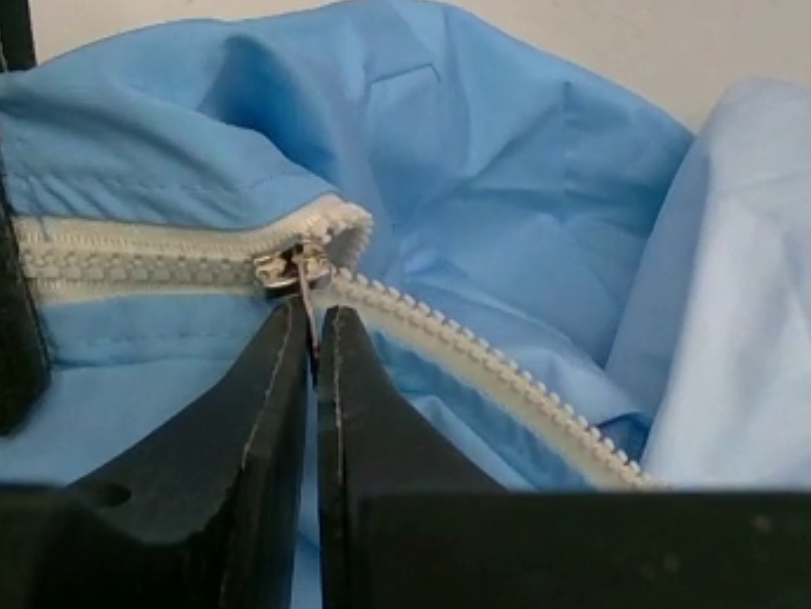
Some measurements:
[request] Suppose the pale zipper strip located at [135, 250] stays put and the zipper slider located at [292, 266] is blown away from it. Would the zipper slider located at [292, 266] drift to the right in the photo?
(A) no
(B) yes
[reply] B
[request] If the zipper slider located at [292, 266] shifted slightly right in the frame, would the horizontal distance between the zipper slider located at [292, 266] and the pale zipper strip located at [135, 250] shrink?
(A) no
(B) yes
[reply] A
